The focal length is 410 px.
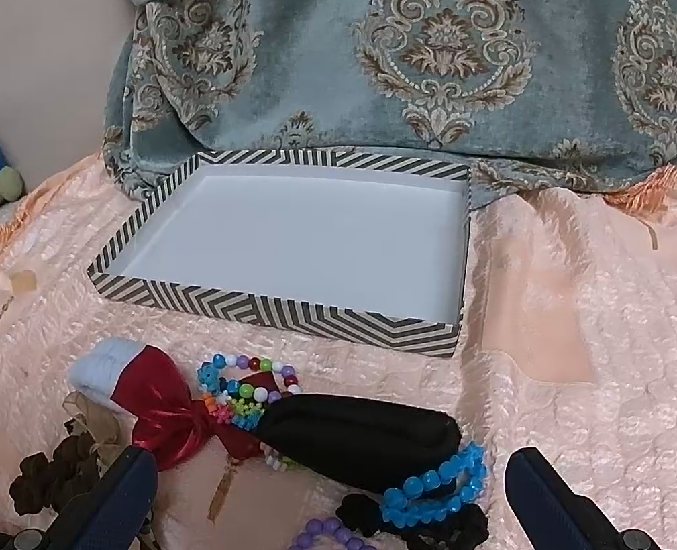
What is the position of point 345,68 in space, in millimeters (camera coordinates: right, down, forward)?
(10, -252, 459)

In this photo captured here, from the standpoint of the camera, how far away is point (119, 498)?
7.5 centimetres

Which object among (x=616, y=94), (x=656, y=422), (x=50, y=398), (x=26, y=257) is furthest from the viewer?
(x=26, y=257)

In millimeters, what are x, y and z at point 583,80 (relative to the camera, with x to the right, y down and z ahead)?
(282, -237, 383)

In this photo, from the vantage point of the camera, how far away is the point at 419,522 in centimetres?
17.8

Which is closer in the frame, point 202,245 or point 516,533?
point 516,533

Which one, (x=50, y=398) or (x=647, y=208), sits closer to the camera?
(x=50, y=398)

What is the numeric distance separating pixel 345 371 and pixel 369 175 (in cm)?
25.3

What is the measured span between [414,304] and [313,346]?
0.284 ft

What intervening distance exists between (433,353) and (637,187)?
0.362 meters

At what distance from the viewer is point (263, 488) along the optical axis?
8.49 inches

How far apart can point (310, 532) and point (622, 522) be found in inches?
7.49

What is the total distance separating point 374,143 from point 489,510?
41.0 centimetres

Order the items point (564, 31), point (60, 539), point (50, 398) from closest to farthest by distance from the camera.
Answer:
point (60, 539) → point (50, 398) → point (564, 31)

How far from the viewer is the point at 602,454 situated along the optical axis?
0.687ft

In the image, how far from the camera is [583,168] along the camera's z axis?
45.0 centimetres

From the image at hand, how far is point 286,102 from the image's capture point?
0.498 meters

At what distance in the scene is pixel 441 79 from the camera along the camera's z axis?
44.6cm

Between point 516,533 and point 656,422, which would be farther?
point 656,422

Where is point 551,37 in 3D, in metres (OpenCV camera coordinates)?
(0.243, -0.283, 0.375)

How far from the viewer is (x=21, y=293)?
1.274 ft

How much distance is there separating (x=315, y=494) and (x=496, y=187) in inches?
14.02

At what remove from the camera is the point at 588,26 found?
1.149 ft
